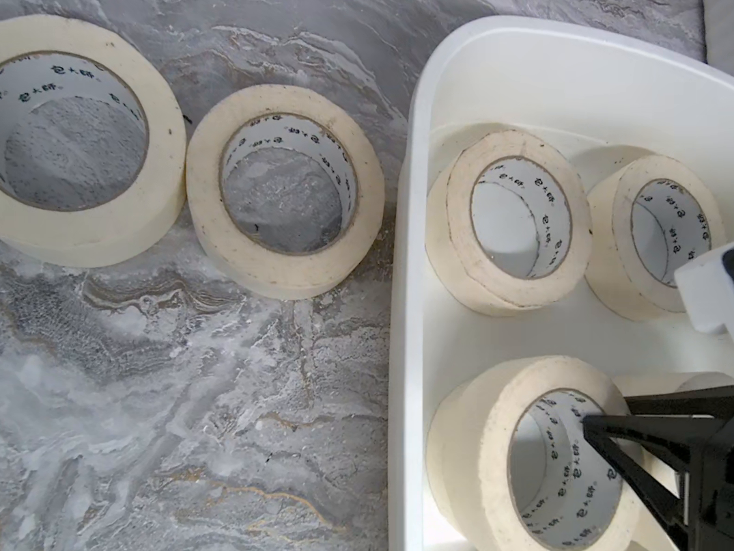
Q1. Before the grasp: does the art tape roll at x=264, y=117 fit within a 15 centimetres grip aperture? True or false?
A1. true

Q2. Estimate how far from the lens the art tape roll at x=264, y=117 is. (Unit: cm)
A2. 26.5

